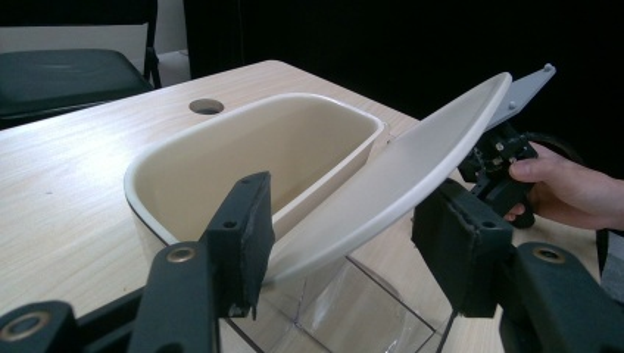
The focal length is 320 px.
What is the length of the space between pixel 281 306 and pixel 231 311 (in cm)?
18.6

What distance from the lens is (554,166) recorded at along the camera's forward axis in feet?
0.931

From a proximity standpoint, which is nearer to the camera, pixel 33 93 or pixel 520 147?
pixel 520 147

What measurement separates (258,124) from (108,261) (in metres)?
0.169

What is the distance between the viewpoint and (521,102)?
276mm

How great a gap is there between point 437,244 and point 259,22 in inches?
46.14

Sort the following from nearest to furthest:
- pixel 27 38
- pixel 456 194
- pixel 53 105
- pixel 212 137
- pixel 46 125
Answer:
1. pixel 456 194
2. pixel 212 137
3. pixel 46 125
4. pixel 53 105
5. pixel 27 38

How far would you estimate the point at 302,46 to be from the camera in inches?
40.16

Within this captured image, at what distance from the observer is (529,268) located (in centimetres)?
6.1

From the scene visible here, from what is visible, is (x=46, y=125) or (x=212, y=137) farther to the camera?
(x=46, y=125)

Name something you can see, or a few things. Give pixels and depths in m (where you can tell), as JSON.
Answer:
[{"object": "basin", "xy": [295, 147], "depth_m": 0.246}, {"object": "beige lid", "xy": [398, 177]}]

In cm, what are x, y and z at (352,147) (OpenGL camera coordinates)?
(3.0, 2.0, -23.0)

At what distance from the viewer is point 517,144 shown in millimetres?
280

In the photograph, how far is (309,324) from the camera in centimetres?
24.1

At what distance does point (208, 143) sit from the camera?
0.606 ft

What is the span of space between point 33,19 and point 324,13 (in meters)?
0.727

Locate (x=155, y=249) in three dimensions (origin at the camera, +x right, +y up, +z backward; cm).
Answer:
(-6.2, -3.0, -12.8)

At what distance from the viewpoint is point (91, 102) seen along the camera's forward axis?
3.036 ft
